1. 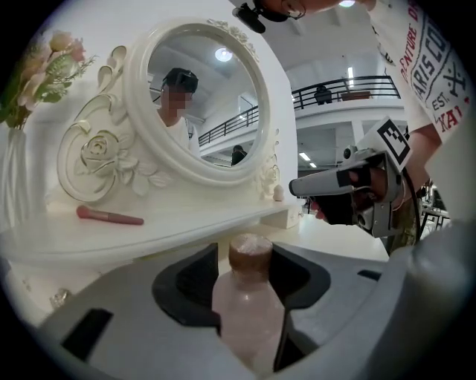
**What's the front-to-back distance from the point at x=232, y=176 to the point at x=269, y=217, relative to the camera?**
10.0 cm

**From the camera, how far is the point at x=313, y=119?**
216.3 cm

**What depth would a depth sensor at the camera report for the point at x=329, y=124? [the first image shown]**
194.9 cm

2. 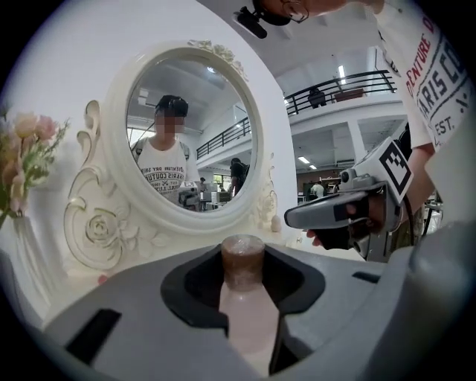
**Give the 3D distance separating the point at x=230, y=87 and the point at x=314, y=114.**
279.8 cm

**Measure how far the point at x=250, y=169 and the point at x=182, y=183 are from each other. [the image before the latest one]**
21.0 cm

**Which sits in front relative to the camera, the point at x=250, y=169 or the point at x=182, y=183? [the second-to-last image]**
the point at x=182, y=183

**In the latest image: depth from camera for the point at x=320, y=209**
11.2 cm

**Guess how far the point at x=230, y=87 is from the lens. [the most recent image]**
37.5 cm

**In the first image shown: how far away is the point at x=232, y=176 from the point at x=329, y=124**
305.8 cm

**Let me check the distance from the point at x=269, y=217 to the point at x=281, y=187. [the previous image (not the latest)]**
11.5 cm

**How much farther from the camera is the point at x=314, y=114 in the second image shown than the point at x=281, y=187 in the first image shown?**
166.5 cm

